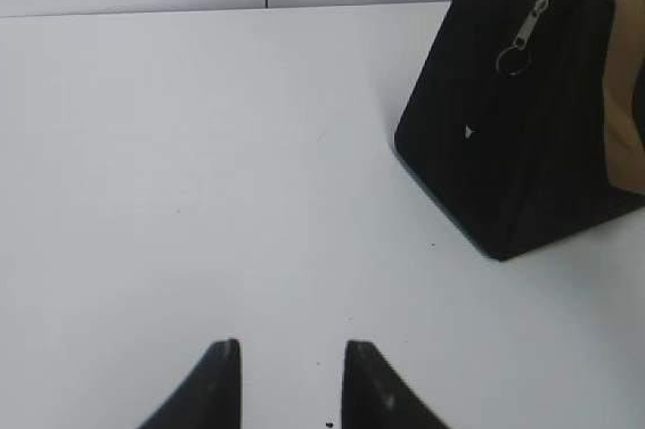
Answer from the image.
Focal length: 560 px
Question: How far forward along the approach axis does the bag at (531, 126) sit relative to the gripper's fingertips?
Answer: Something like 0.253 m.

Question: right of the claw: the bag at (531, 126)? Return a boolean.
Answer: True

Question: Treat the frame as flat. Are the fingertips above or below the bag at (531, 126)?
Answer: In the frame, the fingertips are below the bag at (531, 126).

